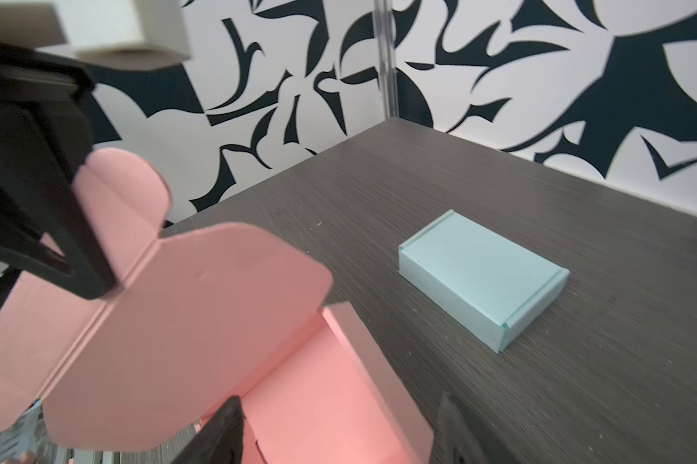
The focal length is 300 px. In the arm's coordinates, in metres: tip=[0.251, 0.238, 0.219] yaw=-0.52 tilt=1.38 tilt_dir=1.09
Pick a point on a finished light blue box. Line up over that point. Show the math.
Finished light blue box: pixel (487, 280)
Where the gripper would land: below the image
Offset right in the image ~ 0.128 m
Offset up in the image ~ 0.181 m
Image right, in the arm's axes = (cos(yaw), sin(yaw)) = (cos(-0.52), sin(-0.52)) = (0.868, -0.497)
Image up, in the arm's axes = (-sin(yaw), cos(yaw)) = (0.497, 0.868)
Move = offset right * image right + offset up * image up = 0.128 * (0.868, -0.497) + 0.181 * (0.497, 0.868) = (0.201, 0.093) m
Goal = tip + move = (0.251, 0.238) + (0.201, 0.093) = (0.452, 0.331) m
Distance to move = sqrt(0.201**2 + 0.093**2) = 0.221 m
Lined up to begin with (within 0.02 m)? 0.221 >= 0.02, so no
